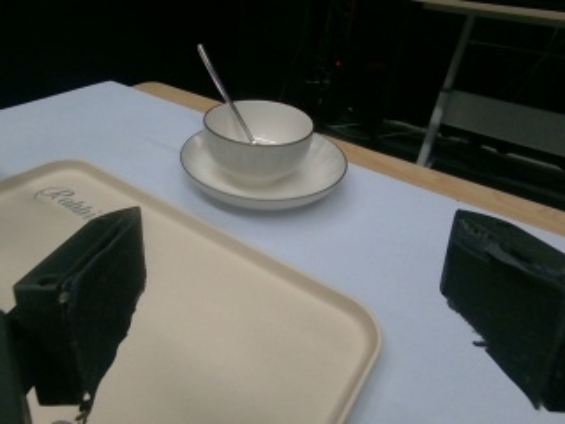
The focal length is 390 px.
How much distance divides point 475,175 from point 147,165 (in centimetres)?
176.1

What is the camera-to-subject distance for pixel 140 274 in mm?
90

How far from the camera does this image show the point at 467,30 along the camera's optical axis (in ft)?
4.886

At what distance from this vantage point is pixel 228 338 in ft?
0.844

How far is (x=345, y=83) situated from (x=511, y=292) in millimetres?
2196

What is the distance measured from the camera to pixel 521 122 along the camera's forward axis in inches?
62.51

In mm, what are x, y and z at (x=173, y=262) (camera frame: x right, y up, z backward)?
(-90, -41, -310)

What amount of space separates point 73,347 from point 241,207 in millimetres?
325

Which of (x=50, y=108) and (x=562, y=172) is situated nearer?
(x=50, y=108)

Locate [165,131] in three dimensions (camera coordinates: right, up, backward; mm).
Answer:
(-162, 111, -518)

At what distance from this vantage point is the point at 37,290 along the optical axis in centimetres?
6.0

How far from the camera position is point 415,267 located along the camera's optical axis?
0.341 m

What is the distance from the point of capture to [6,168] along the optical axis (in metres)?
0.405

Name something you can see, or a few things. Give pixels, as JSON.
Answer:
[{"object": "bowl", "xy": [256, 136]}]

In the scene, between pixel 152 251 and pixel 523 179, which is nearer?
pixel 152 251

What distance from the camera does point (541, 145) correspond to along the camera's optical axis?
1577 mm

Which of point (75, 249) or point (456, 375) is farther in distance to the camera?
point (456, 375)

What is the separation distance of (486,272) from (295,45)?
1805 millimetres
